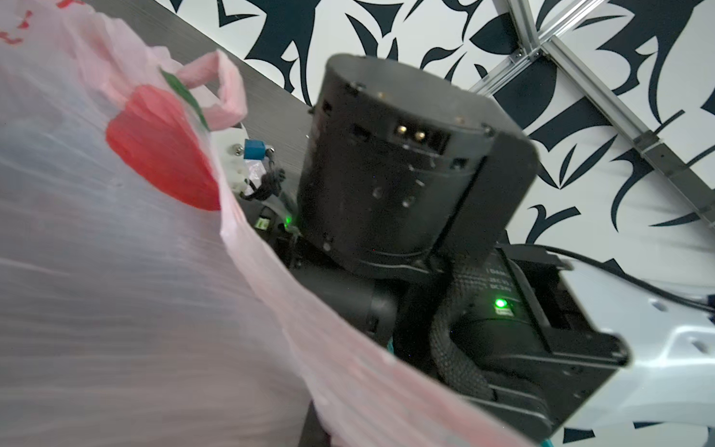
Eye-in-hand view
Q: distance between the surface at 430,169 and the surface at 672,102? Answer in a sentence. From the surface at 430,169 to the surface at 672,102 it is 86.2 cm.
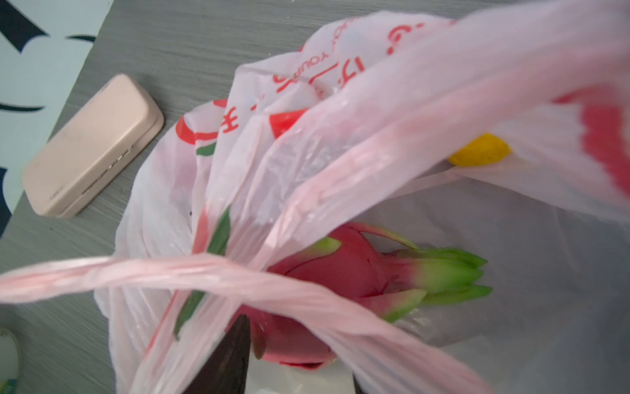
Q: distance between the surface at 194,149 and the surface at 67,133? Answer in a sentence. From the surface at 194,149 to the surface at 67,133 it is 22.4 cm.
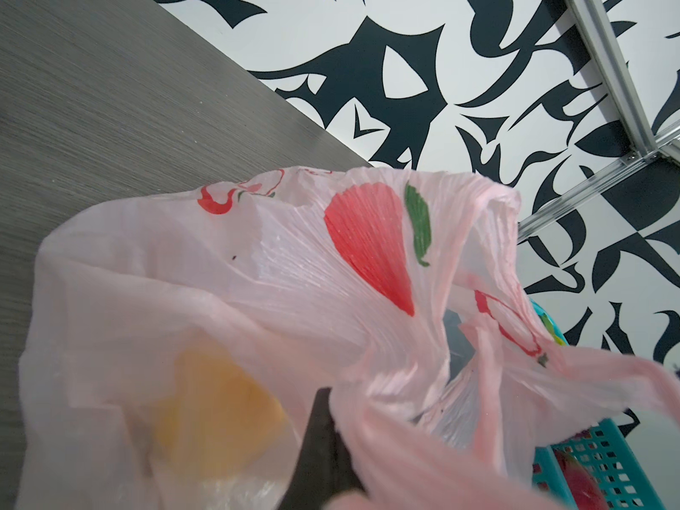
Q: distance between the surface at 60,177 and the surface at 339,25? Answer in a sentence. From the surface at 60,177 to the surface at 339,25 it is 45.3 cm.
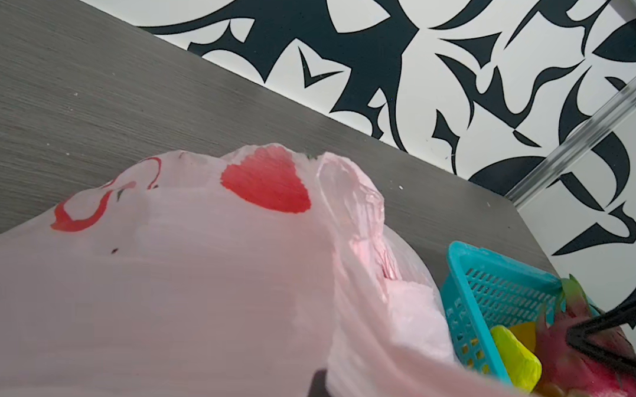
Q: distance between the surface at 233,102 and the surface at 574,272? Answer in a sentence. From the surface at 233,102 to the surface at 574,272 it is 74.5 cm.
